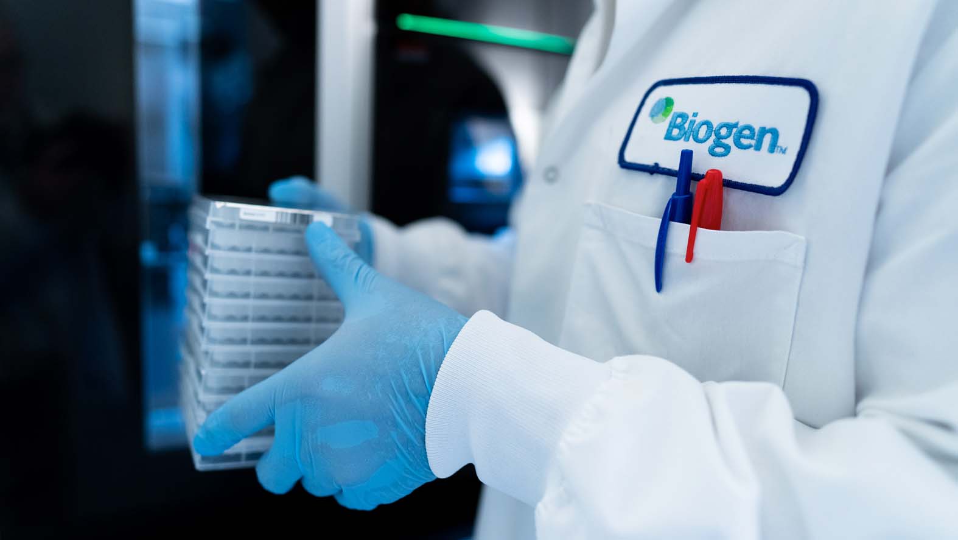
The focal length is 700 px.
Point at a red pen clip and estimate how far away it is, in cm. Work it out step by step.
Position in the image: (705, 208)
Endpoints: (689, 262), (717, 168)
Apparent size = √((717 - 689)² + (262 - 168)²) = 98 px
Real size ≈ 4.5 cm
Depth = focal length × real size / apparent size = 700 × 4.5 / 98 = 32.1 cm
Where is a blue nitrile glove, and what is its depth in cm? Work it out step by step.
Position in the image: (349, 392)
Endpoints: (285, 491), (405, 287)
Apparent size = √((405 - 285)² + (491 - 287)²) = 237 px
Real size ≈ 12.3 cm
Depth = focal length × real size / apparent size = 700 × 12.3 / 237 = 36.3 cm
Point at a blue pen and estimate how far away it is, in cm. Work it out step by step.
Position in the image: (674, 210)
Endpoints: (655, 291), (691, 150)
Apparent size = √((691 - 655)² + (291 - 150)²) = 146 px
Real size ≈ 6.9 cm
Depth = focal length × real size / apparent size = 700 × 6.9 / 146 = 33.1 cm
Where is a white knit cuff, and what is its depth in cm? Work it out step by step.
Position in the image: (504, 405)
Endpoints: (447, 476), (538, 338)
Apparent size = √((538 - 447)² + (476 - 338)²) = 165 px
Real size ≈ 7.7 cm
Depth = focal length × real size / apparent size = 700 × 7.7 / 165 = 32.7 cm
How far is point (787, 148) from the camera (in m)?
0.312
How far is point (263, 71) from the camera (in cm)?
57.2
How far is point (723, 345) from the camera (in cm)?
33.9
